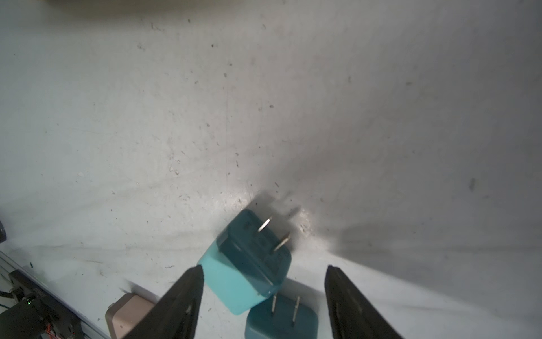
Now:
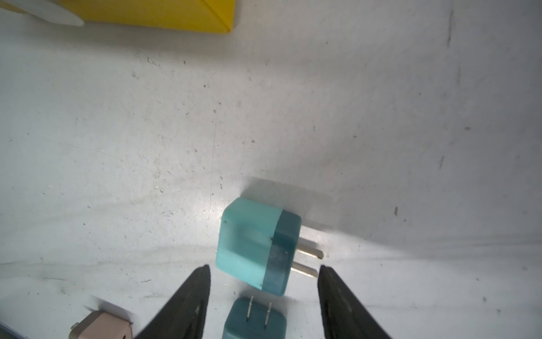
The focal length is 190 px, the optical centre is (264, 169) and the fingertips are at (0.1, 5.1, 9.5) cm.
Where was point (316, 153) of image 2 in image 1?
[354, 112]
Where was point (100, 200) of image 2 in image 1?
[122, 186]
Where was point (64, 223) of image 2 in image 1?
[95, 209]
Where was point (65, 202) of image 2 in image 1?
[94, 189]
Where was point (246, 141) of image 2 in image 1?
[262, 107]
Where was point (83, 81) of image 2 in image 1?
[95, 62]
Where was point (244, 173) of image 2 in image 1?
[262, 147]
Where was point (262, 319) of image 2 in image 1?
[289, 315]
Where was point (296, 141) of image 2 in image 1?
[325, 100]
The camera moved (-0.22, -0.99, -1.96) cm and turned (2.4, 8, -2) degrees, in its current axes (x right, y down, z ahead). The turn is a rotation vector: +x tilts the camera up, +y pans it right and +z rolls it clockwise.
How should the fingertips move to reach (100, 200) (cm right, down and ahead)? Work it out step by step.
Same point in image 1: (122, 186)
Lens distortion: small
With the camera's turn undone = (122, 186) rotated by (-2.4, -8, 2) degrees = (74, 191)
Shift in x = 74 - 100 = -26 px
Pixels from centre = 74 - 264 = -190 px
Depth = (focal length * move right - pixels from centre * move ahead) / shift = (190 * (-0.22) - (-190) * (-1.96)) / (-26) = (-41.8 - 372.4) / (-26) = -414.2 / (-26) = 15.9 cm
Right of the camera = (x - centre x) * depth / focal length = (100 - 264) * 15.9 / 190 = -13.7 cm
Down from the camera = (y - centre y) * depth / focal length = (200 - 169) * 15.9 / 190 = 2.6 cm
Offset = (right, down, depth) - fingertips = (-13.7, 2.6, 15.9) - (0.1, 5.1, 9.5) = (-13.8, -2.5, 6.4) cm
If I closed now, would that point be between the fingertips? no
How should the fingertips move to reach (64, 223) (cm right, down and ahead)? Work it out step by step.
Same point in image 1: (95, 209)
Lens distortion: small
With the camera's turn undone = (95, 209) rotated by (-2.4, -8, 2) degrees = (36, 217)
Shift in x = 36 - 64 = -28 px
Pixels from centre = 36 - 264 = -228 px
Depth = (focal length * move right - pixels from centre * move ahead) / shift = (190 * (-0.22) - (-228) * (-1.96)) / (-28) = (-41.8 - 446.88) / (-28) = -488.68 / (-28) = 17.5 cm
Right of the camera ~ -18.5 cm
Down from the camera ~ 4.7 cm
Offset = (right, down, depth) - fingertips = (-18.5, 4.7, 17.5) - (0.1, 5.1, 9.5) = (-18.6, -0.4, 8.0) cm
If I closed now, would that point be between the fingertips? no
